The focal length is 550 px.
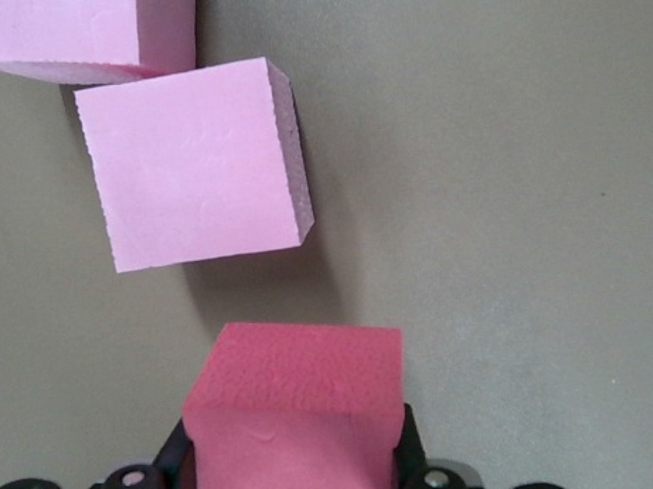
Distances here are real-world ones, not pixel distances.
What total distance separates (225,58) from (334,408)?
0.156m

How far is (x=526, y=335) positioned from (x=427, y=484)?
0.141 metres

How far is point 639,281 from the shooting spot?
0.231 m

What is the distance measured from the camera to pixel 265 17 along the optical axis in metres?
0.222

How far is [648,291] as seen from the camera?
23.1cm

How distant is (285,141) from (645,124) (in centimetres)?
14.8

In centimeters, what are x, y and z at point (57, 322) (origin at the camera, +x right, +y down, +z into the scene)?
(-12.4, 3.6, 25.2)

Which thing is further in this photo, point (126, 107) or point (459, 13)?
point (459, 13)

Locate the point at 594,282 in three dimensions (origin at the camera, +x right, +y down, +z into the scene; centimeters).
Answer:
(11.4, 1.6, 23.2)

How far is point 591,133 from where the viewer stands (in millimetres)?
222

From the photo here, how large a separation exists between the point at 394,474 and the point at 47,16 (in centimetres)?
16.7

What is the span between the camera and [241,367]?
0.152 m

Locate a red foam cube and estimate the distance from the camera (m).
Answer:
[293,442], 0.132 m

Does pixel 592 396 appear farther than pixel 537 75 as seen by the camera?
Yes

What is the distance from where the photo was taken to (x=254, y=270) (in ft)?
0.792

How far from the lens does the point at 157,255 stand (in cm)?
18.1

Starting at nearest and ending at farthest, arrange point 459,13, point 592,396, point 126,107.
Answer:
1. point 126,107
2. point 459,13
3. point 592,396

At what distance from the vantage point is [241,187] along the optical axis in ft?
0.575
